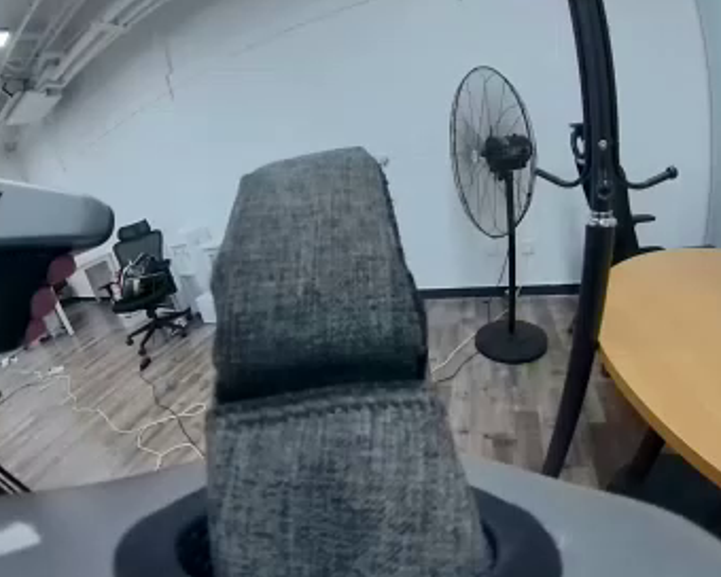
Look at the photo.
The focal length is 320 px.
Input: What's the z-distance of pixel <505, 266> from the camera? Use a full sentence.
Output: The range from the camera to pixel <505, 266> is 2100 millimetres.
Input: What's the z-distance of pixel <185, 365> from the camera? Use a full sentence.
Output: The range from the camera to pixel <185, 365> is 2077 millimetres.
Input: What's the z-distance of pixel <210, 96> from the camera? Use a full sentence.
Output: The range from the camera to pixel <210, 96> is 2195 millimetres.
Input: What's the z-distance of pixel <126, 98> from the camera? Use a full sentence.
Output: The range from the camera to pixel <126, 98> is 2453 millimetres.
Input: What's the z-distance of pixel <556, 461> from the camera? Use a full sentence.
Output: The range from the camera to pixel <556, 461> is 667 millimetres.
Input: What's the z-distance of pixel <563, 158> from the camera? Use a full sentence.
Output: The range from the camera to pixel <563, 158> is 1673 millimetres.
